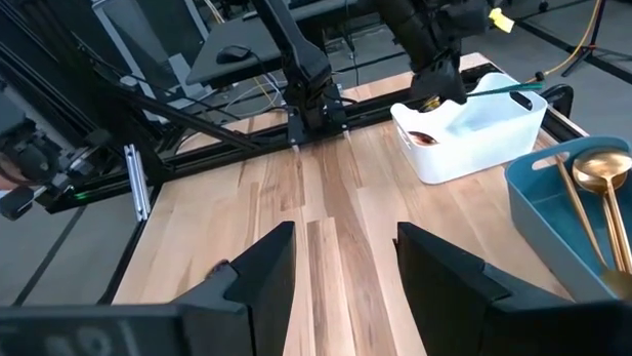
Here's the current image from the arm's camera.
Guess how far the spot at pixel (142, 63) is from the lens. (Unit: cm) 180.1
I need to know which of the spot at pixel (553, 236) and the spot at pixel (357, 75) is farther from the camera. spot at pixel (357, 75)
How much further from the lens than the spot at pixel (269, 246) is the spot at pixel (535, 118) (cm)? 37.3
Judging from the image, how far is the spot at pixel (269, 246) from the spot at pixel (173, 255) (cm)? 52.8
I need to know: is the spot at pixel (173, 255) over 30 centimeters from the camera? Yes
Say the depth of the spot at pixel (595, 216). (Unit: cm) 38.7
